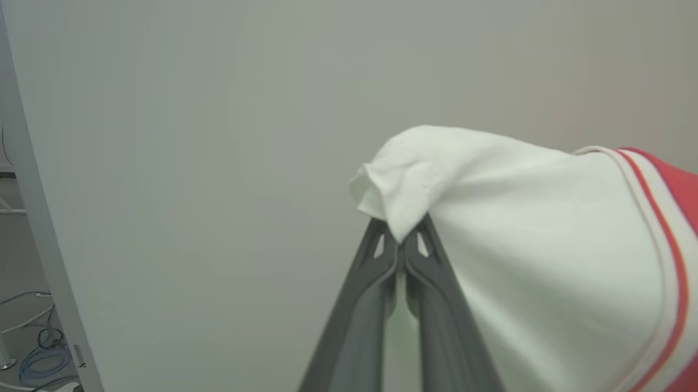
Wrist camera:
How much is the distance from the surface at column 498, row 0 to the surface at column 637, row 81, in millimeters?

About 160 mm

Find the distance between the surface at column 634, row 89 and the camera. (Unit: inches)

About 12.1 in

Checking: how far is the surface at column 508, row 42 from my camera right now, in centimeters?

About 30.2 cm

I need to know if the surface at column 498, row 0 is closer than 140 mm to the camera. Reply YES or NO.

NO

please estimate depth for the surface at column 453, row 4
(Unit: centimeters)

About 29.4 cm

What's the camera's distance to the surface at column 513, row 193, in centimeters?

About 11.7 cm

